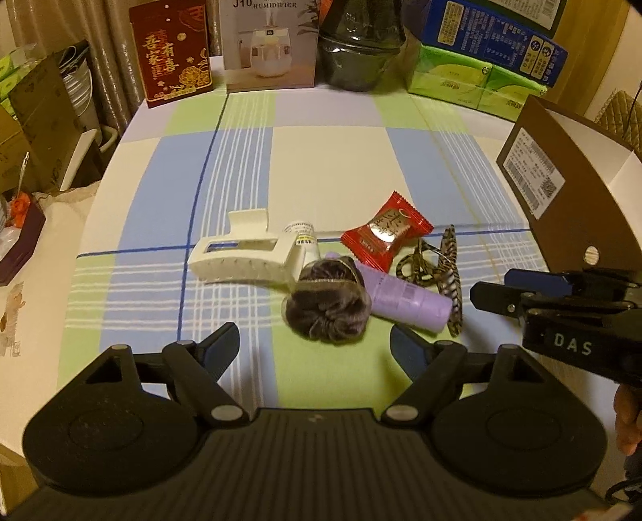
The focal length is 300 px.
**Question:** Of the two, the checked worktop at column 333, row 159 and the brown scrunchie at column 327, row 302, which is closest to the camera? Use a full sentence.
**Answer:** The checked worktop at column 333, row 159 and the brown scrunchie at column 327, row 302 differ in depth, and the closer of them is the brown scrunchie.

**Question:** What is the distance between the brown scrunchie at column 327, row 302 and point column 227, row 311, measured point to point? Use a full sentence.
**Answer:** The estimated distance from point column 227, row 311 to the brown scrunchie at column 327, row 302 is 3.2 inches.

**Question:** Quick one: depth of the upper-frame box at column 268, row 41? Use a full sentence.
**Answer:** By my estimate, the upper-frame box at column 268, row 41 is 12.6 inches from the camera.

